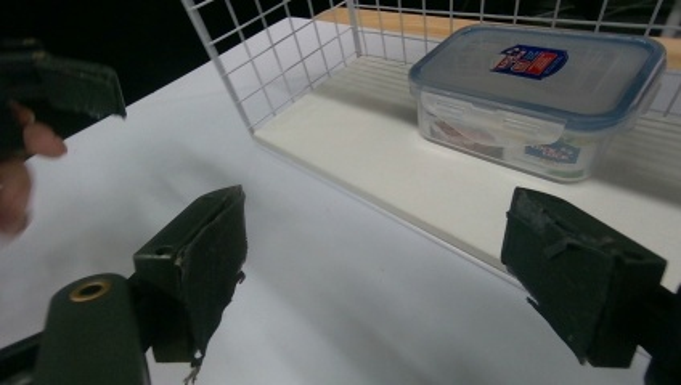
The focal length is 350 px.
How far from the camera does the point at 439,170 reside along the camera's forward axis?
235 mm

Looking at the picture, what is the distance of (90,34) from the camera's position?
49.9 centimetres

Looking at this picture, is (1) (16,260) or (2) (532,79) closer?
(2) (532,79)

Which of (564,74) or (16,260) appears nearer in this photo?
(564,74)

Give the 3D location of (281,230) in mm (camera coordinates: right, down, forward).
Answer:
(-41, 27, 247)

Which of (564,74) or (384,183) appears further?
(384,183)

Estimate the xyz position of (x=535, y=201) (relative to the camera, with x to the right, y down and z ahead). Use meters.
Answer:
(0.046, 0.002, 0.082)

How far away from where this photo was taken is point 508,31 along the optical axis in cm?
23.8

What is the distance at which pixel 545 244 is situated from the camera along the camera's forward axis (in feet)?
0.255

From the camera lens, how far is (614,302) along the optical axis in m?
0.062

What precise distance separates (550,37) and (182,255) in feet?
0.823

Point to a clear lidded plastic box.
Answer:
(538,97)

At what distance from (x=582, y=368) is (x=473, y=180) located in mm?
112

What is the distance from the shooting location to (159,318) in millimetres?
65

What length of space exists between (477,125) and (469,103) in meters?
0.016

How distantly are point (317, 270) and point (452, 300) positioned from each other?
8.1 cm

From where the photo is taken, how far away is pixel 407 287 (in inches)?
7.73

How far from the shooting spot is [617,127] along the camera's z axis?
16.8cm
